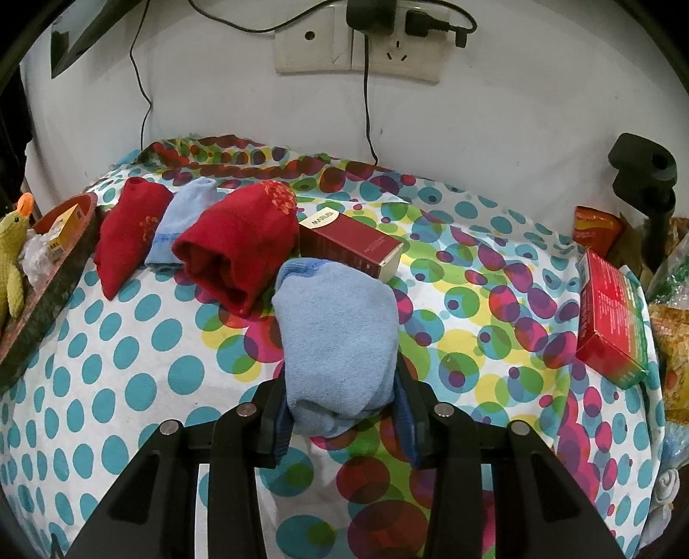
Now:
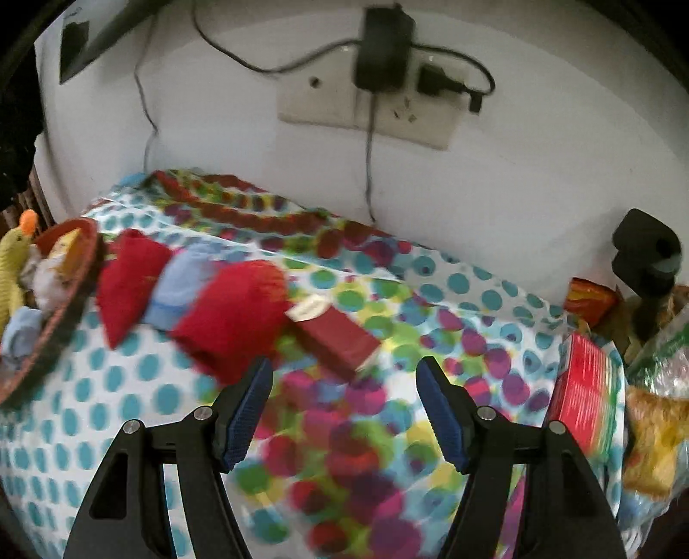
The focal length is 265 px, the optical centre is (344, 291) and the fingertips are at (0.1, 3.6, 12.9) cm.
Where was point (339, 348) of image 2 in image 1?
[357, 249]
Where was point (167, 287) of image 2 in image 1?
[169, 219]
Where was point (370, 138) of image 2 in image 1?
[366, 79]
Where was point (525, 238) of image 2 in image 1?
[524, 166]
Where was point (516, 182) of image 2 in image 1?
[508, 110]
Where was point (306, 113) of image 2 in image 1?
[303, 64]
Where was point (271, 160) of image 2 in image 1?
[269, 114]
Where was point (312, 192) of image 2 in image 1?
[313, 139]
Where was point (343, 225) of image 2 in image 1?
[346, 166]
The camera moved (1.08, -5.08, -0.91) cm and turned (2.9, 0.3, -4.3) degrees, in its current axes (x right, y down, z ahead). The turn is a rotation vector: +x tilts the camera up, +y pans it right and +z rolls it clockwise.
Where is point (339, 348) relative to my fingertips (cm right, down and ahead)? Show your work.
Same point in image 1: (357, 249)
Lens distortion: small
Corrected for the turn = (357, 249) rotated by (-2.9, -0.3, 4.3) degrees = (358, 264)
Shift in y = 264 − 348 = -84 px
Pixels from centre = 264 − 291 = -27 px
Depth = (focal length × move down − pixels from centre × move ahead) / shift = (265 × (-5.08) − (-27) × (-0.91)) / (-84) = (-1346.2 − 24.57) / (-84) = -1370.77 / (-84) = 16.3 cm
Right of the camera = (x − centre x) × depth / focal length = (339 − 344) × 16.3 / 265 = -0.3 cm
Down from the camera = (y − centre y) × depth / focal length = (348 − 291) × 16.3 / 265 = 3.5 cm
Offset = (right, down, depth) − fingertips = (-0.3, 3.5, 16.3) − (0.1, 3.6, 12.9) = (-0.4, -0.1, 3.4) cm
Would the fingertips close on that exact spot? no
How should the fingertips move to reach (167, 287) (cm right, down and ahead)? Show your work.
Same point in image 1: (169, 219)
Lens distortion: too large to triangulate
Estimated depth ≈ 17.0 cm
Right of the camera ≈ -13.6 cm
Down from the camera ≈ -0.3 cm
Offset = (right, down, depth) − fingertips = (-13.6, -0.3, 17.0) − (0.1, 3.6, 12.9) = (-13.7, -3.9, 4.1) cm
Would the fingertips close on that exact spot? no
